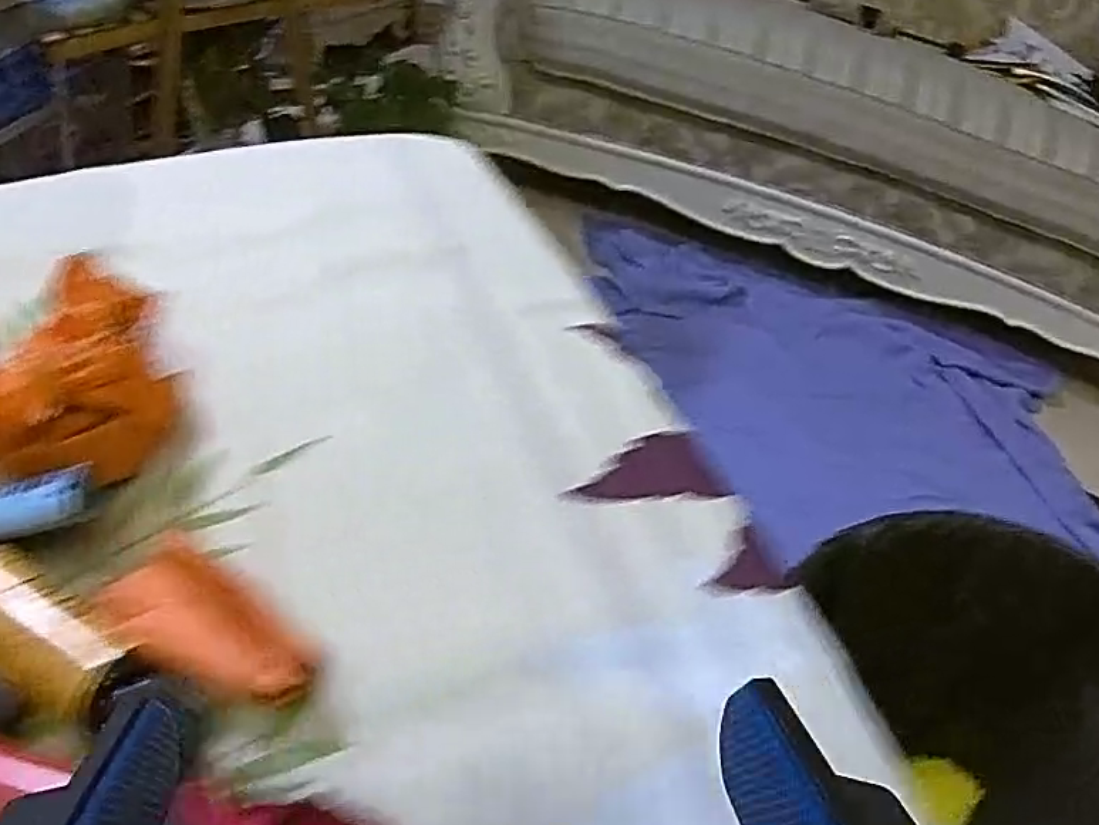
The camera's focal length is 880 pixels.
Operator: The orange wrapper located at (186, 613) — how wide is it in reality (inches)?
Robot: 1.0 in
